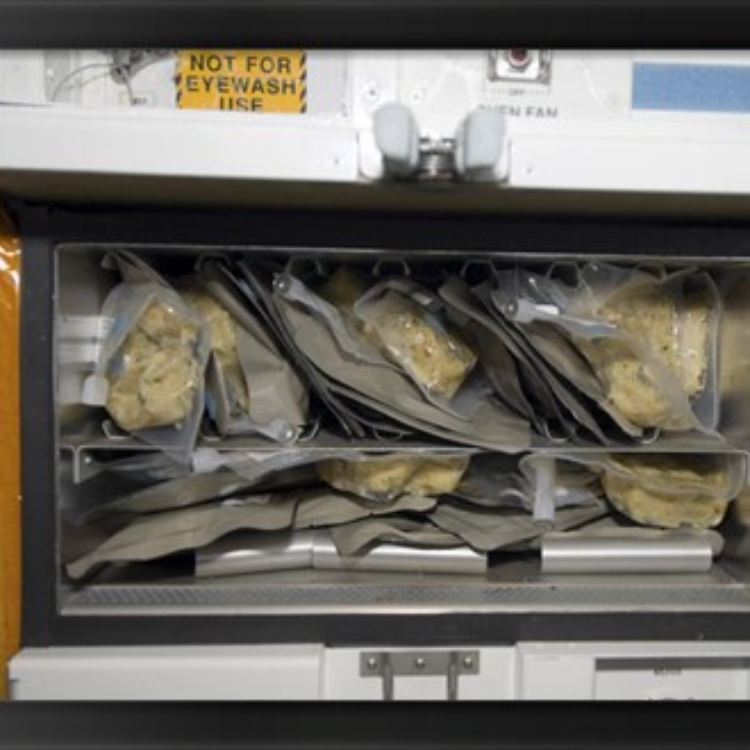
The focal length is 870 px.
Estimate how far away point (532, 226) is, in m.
0.494
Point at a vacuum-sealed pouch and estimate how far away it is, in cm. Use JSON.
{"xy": [235, 519], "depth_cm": 54.2}
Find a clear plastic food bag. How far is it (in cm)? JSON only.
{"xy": [632, 337], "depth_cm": 52.6}
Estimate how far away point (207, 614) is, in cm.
50.0
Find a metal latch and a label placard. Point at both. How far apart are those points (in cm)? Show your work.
Metal latch: pixel (419, 667), depth ≈ 50.7 cm
Label placard: pixel (242, 80), depth ≈ 46.2 cm
Gap in the image plane ≈ 34.0 cm
Depth gap = 50.7 - 46.2 = 4.5 cm
Straight-line distance = √(gap in the image plane² + depth gap²) = √(34.0² + 4.5²) = 34.3 cm
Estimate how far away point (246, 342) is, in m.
0.551
